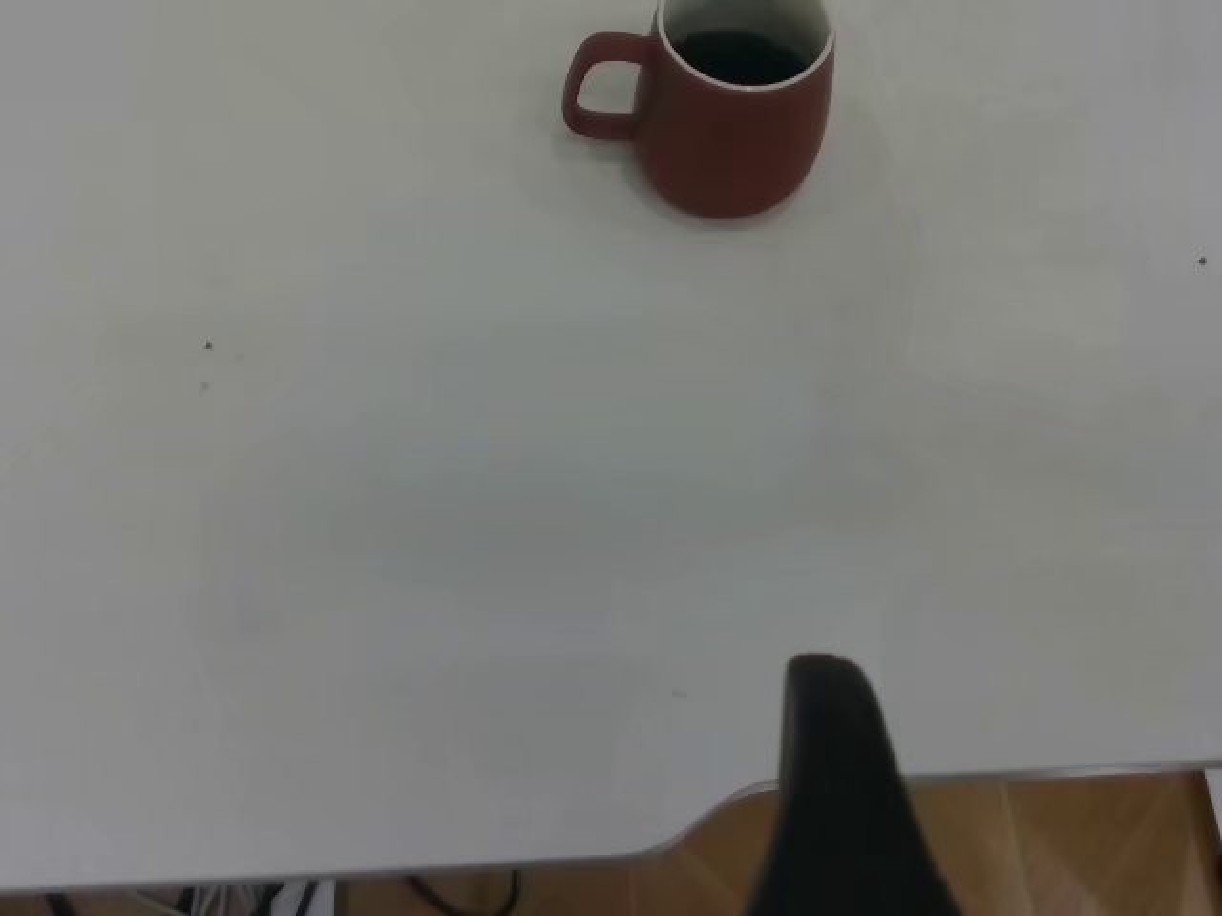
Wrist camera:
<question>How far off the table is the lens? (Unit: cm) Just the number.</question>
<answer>46.1</answer>
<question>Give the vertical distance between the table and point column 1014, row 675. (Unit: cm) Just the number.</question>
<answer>0.0</answer>
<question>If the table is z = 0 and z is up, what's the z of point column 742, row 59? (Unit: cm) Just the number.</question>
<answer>5.4</answer>
